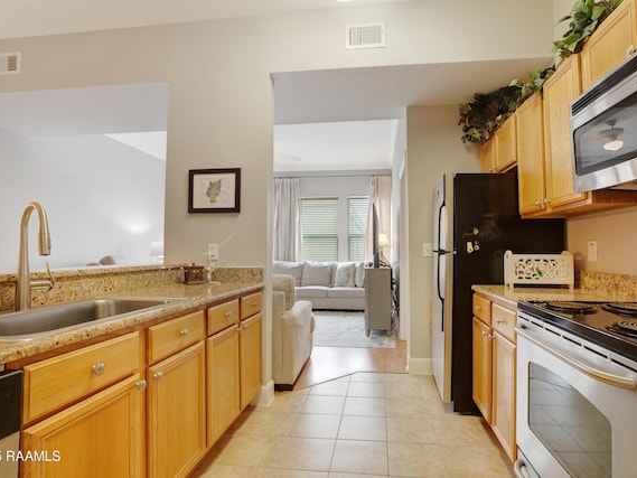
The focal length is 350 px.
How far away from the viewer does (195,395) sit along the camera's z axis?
159cm

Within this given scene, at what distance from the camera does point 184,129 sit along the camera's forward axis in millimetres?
2687

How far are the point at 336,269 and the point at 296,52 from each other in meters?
4.56

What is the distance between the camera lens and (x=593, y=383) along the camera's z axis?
1051mm

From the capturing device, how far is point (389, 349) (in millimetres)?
3874

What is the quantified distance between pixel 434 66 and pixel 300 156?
396cm

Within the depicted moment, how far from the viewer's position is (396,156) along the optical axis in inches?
202

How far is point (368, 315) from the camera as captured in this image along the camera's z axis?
4.47 m

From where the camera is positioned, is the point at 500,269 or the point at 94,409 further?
the point at 500,269

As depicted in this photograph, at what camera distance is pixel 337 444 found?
1.99 metres

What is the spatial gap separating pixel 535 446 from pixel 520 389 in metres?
0.23

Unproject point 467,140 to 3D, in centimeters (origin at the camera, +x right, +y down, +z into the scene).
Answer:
(128, -85, 300)

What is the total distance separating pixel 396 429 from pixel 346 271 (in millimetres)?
4412

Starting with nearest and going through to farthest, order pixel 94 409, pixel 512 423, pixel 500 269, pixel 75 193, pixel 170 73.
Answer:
1. pixel 94 409
2. pixel 512 423
3. pixel 500 269
4. pixel 170 73
5. pixel 75 193

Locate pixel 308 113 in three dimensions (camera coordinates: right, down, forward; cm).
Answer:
(-10, -119, 332)

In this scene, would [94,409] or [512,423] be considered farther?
[512,423]

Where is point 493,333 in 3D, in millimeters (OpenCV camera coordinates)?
(974, 525, 1947)

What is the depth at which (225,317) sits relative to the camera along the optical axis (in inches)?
75.8

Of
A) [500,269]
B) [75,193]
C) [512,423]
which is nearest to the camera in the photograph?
[512,423]

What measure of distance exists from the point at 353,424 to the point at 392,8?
9.41 feet

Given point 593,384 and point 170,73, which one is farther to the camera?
point 170,73

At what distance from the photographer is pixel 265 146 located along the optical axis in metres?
2.59

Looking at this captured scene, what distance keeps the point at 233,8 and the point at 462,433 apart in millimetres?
3273
